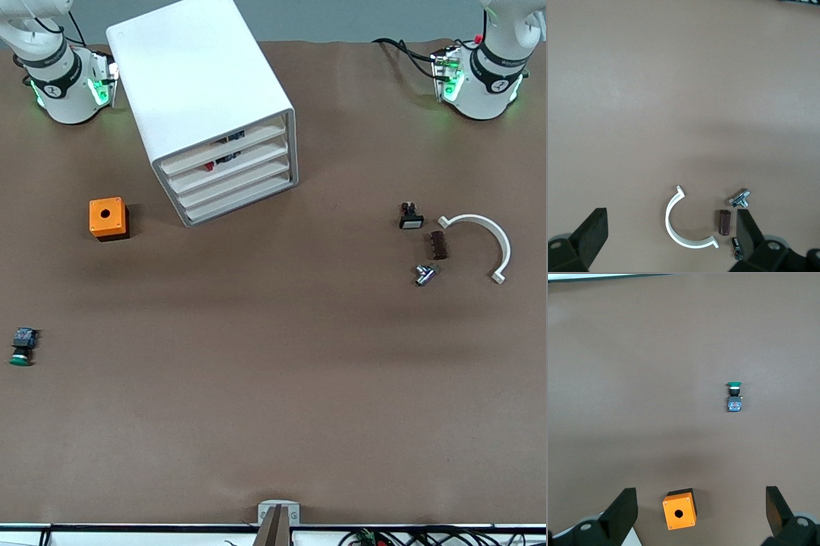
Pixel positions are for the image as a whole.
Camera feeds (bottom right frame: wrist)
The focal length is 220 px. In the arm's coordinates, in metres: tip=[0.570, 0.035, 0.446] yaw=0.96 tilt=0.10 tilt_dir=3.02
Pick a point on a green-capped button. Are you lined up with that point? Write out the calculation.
Green-capped button: pixel (734, 395)
Spot straight below the gripper: (718, 427)
Error right in the picture ≈ 0.045 m
Error up in the picture ≈ 0.087 m
Picture right, in the arm's axes = (cos(yaw), sin(yaw)) = (cos(0.96), sin(0.96)) = (0.574, 0.819)
Picture up, in the arm's axes = (-sin(yaw), cos(yaw)) = (-0.819, 0.574)
Move = error right · picture right + error up · picture up = 0.045 · (0.574, 0.819) + 0.087 · (-0.819, 0.574) = (-0.045, 0.087) m
Goal = tip + move = (0.570, 0.035) + (-0.045, 0.087) = (0.525, 0.122) m
Distance to move = √((-0.045)² + 0.087²) = 0.098 m
Lined up (within 0.02 m)? 0.098 ≥ 0.02, so no
